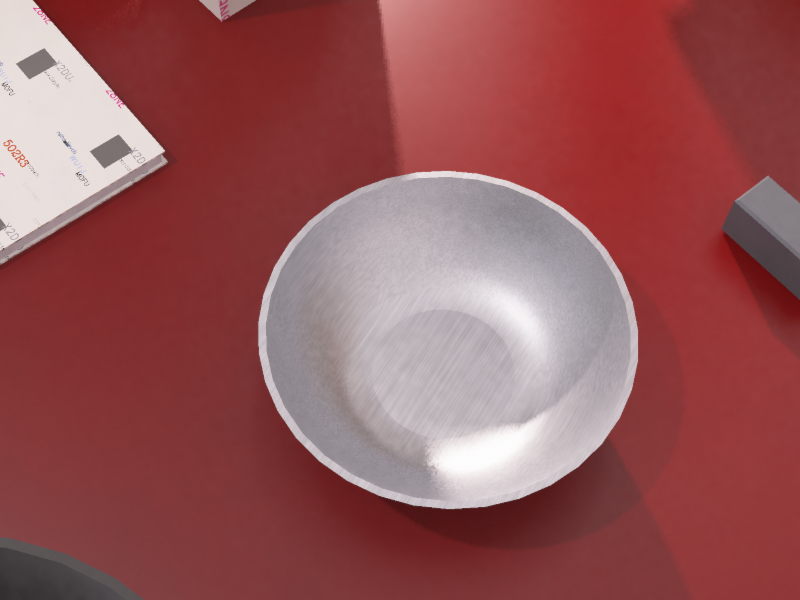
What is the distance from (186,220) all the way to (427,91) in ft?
0.442

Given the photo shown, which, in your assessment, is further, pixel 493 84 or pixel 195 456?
pixel 493 84

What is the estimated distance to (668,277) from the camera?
536 millimetres

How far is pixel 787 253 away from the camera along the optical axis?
518 mm

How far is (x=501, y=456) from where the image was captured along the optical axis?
0.483 m

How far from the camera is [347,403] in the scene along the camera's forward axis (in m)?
0.495

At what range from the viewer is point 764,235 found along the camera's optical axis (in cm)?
52.4

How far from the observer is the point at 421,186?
0.508 m

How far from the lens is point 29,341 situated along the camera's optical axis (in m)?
0.515

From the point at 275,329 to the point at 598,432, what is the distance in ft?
0.438

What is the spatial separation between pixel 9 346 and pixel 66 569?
0.599 feet

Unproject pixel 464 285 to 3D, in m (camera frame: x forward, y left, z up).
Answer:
(0.525, -0.028, 0.006)

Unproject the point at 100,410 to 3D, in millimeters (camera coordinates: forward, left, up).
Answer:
(500, 125, -46)

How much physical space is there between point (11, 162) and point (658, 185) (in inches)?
11.82

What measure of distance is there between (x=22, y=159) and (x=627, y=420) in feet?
0.975

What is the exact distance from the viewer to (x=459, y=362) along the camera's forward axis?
50.9 centimetres

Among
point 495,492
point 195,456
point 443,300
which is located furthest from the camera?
point 443,300

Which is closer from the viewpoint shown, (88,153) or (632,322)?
(632,322)

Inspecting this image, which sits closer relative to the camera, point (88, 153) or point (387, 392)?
point (387, 392)

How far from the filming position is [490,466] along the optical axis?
47.9 centimetres

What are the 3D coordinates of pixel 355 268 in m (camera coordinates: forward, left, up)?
(0.514, 0.019, 0.014)

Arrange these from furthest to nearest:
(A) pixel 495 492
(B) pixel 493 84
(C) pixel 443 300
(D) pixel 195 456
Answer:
(B) pixel 493 84, (C) pixel 443 300, (D) pixel 195 456, (A) pixel 495 492

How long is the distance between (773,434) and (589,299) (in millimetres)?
96
